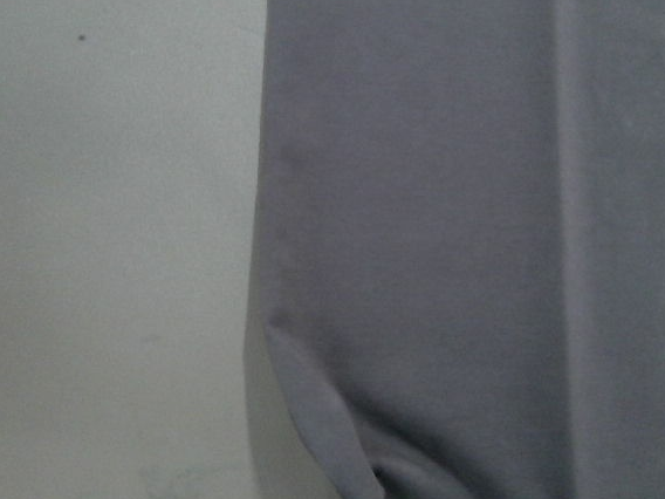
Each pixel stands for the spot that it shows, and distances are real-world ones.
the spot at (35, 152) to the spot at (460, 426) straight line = 15.9 centimeters
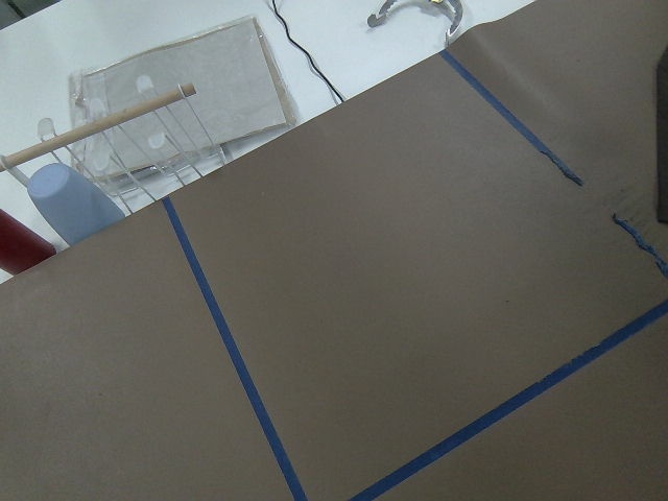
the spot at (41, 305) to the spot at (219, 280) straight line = 21.1 centimeters
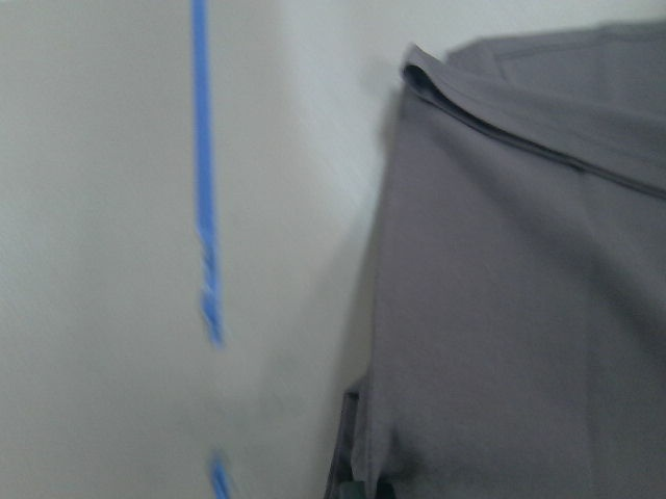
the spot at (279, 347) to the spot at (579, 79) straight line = 24.5 centimeters
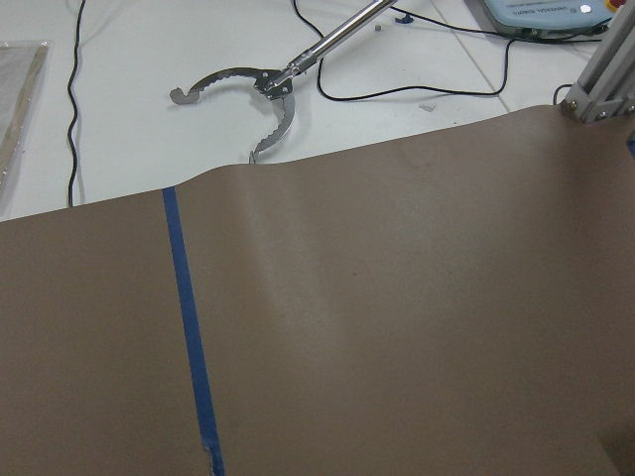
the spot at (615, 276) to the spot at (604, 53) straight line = 18.4 centimeters
